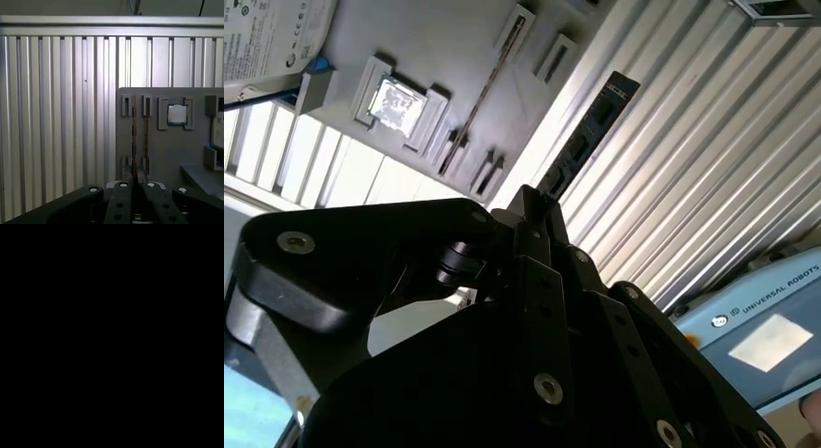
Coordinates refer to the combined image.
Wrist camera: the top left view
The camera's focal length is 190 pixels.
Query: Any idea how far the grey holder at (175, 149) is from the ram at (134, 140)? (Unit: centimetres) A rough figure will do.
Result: 8 cm
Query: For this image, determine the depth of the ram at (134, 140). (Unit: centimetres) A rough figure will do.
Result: 33 cm
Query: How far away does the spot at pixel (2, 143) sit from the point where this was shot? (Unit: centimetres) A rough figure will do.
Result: 35 cm
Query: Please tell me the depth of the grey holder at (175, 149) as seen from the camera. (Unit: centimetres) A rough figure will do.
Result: 33 cm
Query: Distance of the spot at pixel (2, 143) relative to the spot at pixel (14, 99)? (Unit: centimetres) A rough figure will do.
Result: 9 cm
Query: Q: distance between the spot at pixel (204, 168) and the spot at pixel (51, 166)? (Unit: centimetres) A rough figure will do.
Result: 29 cm
